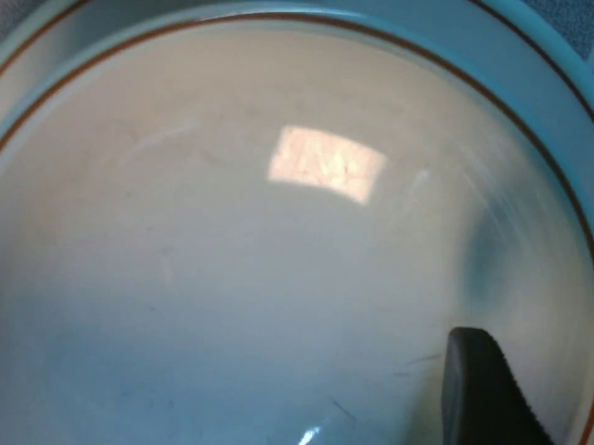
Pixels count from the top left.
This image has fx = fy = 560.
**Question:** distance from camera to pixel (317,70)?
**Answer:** About 13 centimetres.

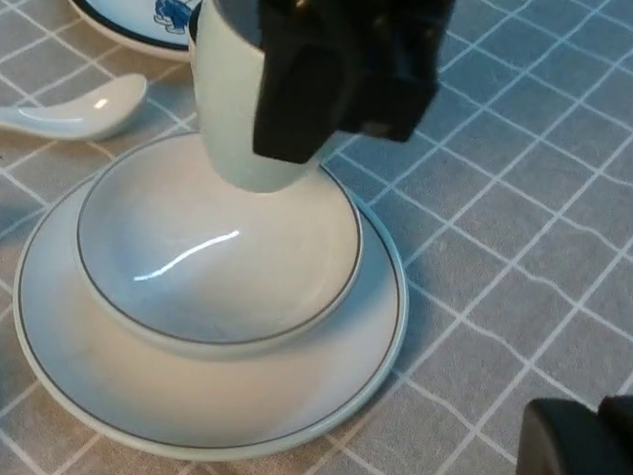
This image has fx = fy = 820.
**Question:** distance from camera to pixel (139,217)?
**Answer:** About 39 centimetres.

